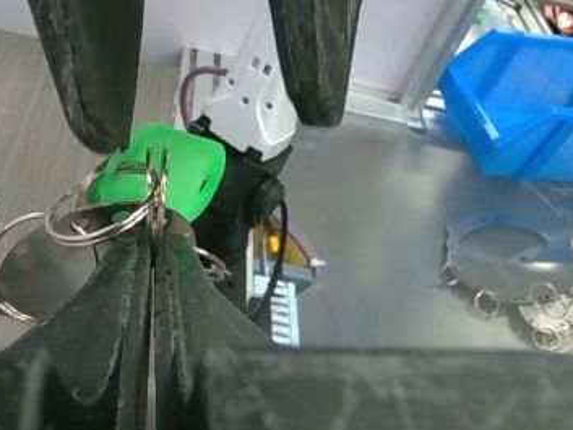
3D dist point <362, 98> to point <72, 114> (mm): 800
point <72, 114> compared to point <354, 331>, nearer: point <72, 114>
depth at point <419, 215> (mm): 786
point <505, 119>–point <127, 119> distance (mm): 907
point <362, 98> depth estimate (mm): 896
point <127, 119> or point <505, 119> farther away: point <505, 119>
